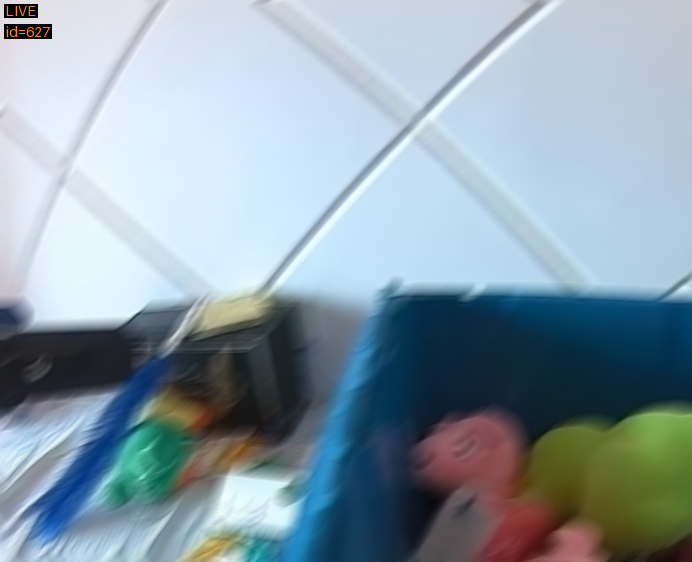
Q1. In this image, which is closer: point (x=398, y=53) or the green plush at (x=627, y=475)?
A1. green plush at (x=627, y=475)

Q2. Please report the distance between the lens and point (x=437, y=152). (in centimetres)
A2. 75.2

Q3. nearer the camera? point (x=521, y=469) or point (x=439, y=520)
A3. point (x=439, y=520)

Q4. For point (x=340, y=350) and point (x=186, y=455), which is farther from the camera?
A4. point (x=340, y=350)

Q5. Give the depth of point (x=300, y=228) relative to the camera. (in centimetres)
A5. 84.0

